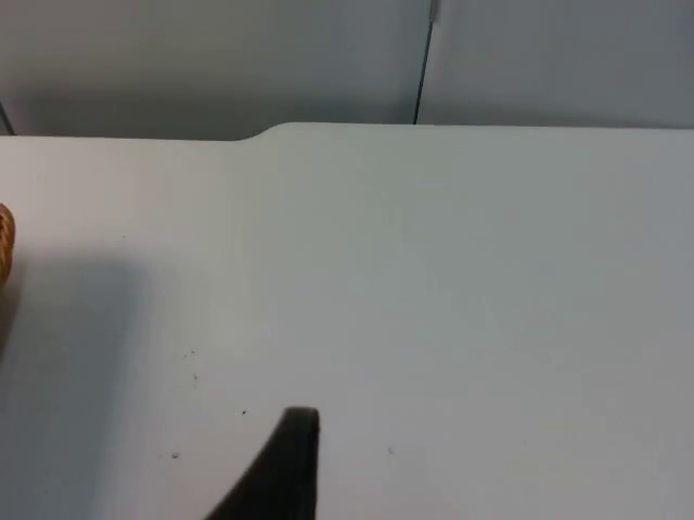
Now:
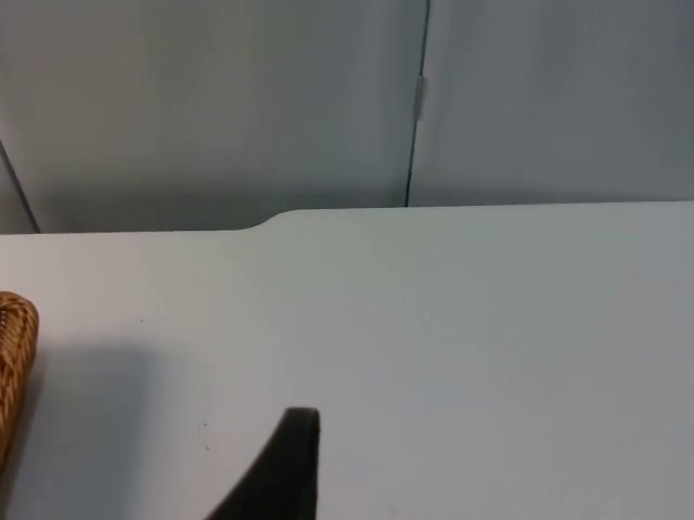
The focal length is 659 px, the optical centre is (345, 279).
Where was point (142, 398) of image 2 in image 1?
[126, 315]
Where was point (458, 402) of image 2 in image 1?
[460, 334]
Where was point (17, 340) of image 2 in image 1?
out of view
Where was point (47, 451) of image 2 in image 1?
[23, 367]
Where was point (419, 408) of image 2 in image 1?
[419, 339]
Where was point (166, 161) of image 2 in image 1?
[154, 60]
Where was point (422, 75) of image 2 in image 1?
out of view
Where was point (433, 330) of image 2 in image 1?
[437, 258]
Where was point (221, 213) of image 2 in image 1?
[214, 122]
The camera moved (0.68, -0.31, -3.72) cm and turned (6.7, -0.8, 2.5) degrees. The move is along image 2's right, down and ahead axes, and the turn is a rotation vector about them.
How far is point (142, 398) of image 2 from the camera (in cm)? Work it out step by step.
In image 1: (126, 315)
Lens distortion: small
Corrected for the turn = (126, 315) rotated by (-6.7, 0.8, -2.5) degrees = (137, 402)
Parallax in x = 137 − 142 = -5 px, too small to triangulate
Depth ≈ 52.2 cm
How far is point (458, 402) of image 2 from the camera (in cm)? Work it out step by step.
In image 1: (460, 334)
Lens distortion: small
Corrected for the turn = (460, 334) rotated by (-6.7, 0.8, -2.5) degrees = (476, 408)
Parallax in x = 476 − 458 = 18 px
Pixels from centre = 476 − 345 = 131 px
Depth = (focal length × move right − pixels from centre × move ahead) ÷ parallax = (659 × 0.68 − 131 × (-3.72)) ÷ 18 = (448.12 − (-487.32)) ÷ 18 = 935.44 ÷ 18 = 52.0 cm
